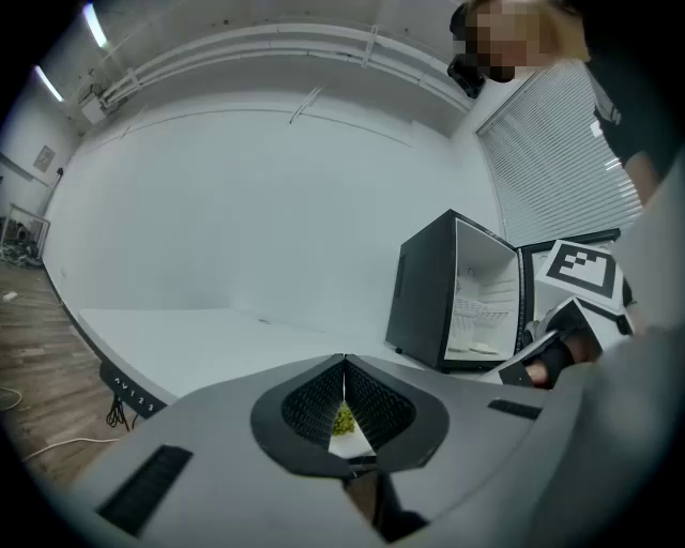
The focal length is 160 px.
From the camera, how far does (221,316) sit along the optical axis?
443 millimetres

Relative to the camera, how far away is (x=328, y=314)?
2.313ft

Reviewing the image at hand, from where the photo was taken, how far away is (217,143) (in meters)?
0.812

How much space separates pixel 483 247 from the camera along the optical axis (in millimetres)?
504

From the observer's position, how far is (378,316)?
0.729m

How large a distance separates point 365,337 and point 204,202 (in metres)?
1.136

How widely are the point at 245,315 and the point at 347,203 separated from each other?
73.1 cm

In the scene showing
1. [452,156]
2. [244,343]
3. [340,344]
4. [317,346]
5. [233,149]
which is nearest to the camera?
[244,343]

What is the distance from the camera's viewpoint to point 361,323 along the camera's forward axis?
2.342 feet

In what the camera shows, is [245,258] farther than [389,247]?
No

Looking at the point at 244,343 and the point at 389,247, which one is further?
the point at 389,247

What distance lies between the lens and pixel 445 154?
1.089m

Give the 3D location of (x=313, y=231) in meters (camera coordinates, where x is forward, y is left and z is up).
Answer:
(0.773, 0.144, 0.205)

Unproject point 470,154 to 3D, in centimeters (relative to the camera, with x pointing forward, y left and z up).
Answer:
(91.7, -102.7, 95.5)

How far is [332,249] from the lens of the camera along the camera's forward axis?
0.767 meters

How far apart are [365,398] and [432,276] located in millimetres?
480

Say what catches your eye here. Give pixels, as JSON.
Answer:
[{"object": "plate", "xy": [349, 443]}]

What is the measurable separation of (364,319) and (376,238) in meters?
0.410
